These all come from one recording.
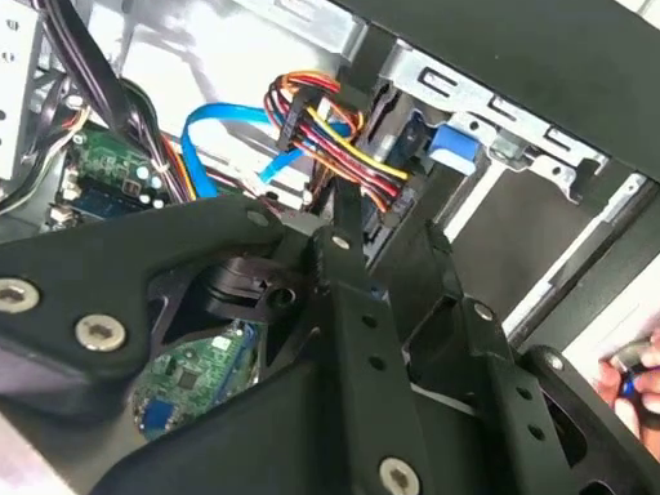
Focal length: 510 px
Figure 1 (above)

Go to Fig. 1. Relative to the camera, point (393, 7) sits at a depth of 142 millimeters.
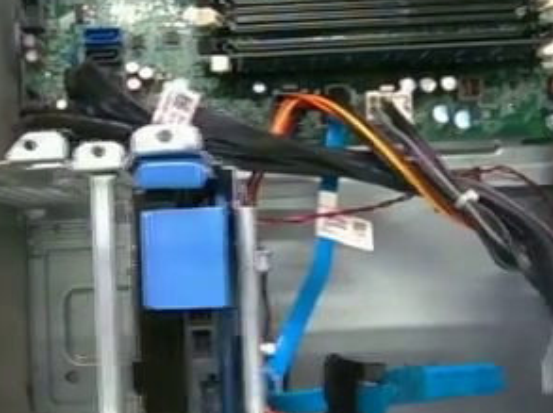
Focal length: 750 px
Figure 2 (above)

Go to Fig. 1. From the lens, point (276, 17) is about 147 millimeters away.
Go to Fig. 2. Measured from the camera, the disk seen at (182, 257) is 194 millimeters away.
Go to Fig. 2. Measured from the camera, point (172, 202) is 197 millimeters away.
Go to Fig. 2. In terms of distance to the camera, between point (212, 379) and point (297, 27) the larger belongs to point (297, 27).
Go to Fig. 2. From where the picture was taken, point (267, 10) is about 336 millimeters away.
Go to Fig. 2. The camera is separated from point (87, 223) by 346 millimeters.
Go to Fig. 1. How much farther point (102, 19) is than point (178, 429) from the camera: 186 millimeters.
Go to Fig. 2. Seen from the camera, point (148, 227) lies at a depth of 193 millimeters.
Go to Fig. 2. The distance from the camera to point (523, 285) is 360 millimeters.
